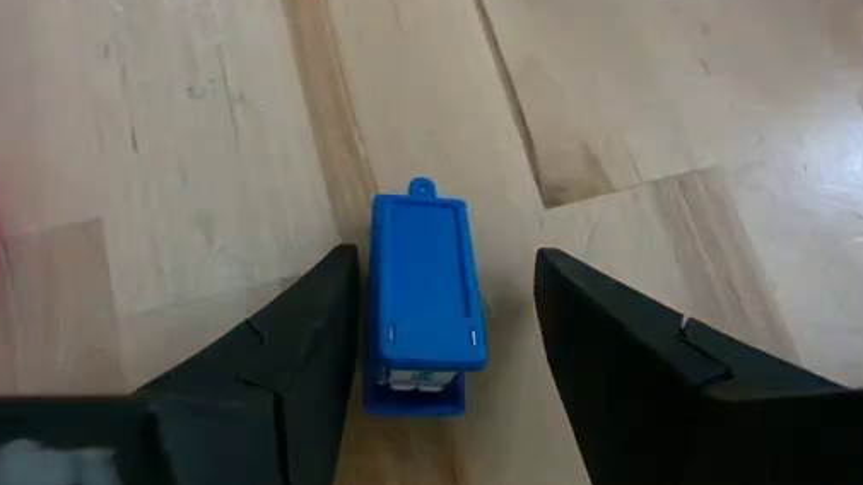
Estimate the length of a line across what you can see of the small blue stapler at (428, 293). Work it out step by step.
True size ≈ 4.3 cm
Edges: (424, 415), (432, 180)
Size in pixels = √((432 − 424)² + (415 − 180)²) = 235 px
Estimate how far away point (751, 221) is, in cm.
12.0
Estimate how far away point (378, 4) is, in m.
0.122
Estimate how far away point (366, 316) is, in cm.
10.7
